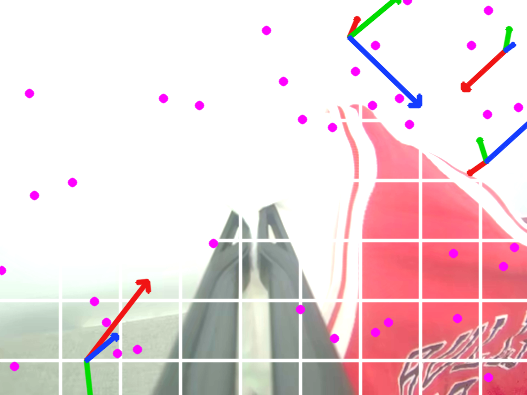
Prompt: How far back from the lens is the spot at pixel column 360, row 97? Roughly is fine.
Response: Somewhere near 0.44 metres.

